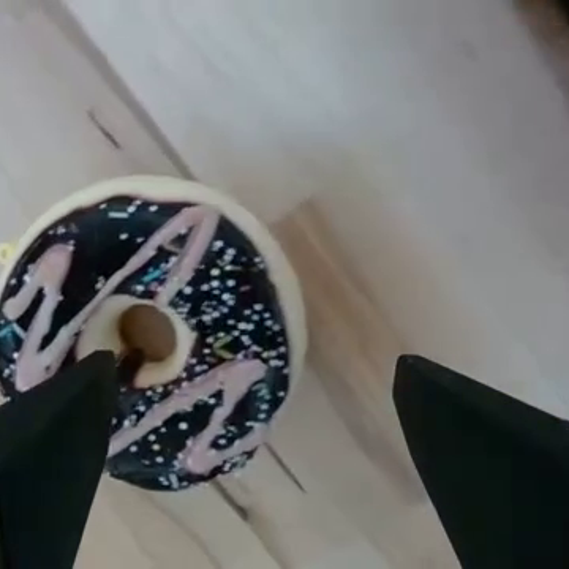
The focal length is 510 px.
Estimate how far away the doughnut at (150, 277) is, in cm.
12.2
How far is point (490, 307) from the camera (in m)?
0.133
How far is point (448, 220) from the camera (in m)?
0.132
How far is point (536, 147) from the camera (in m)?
0.125
